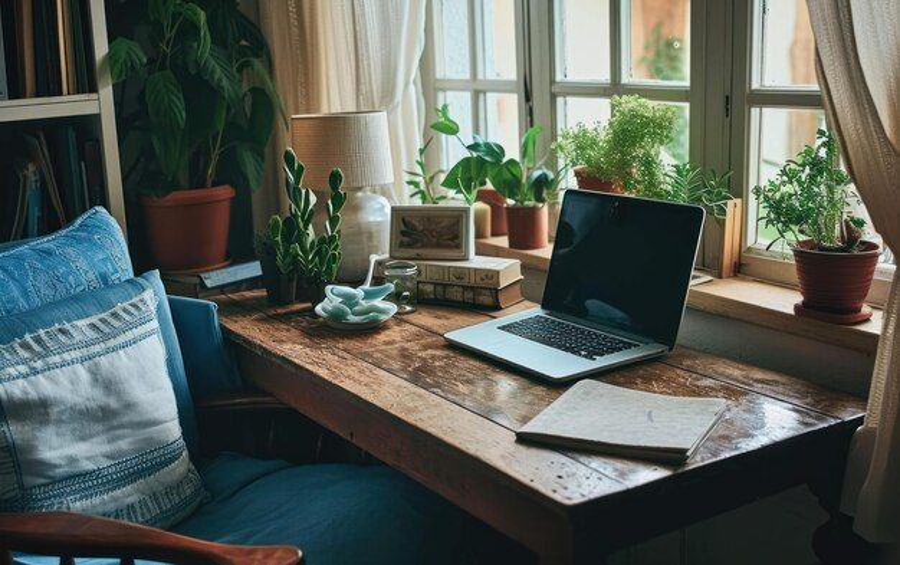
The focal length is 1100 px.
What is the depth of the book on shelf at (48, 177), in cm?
255.9
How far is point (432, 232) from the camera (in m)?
2.49
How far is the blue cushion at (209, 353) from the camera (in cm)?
229.9
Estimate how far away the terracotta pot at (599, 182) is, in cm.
241.0
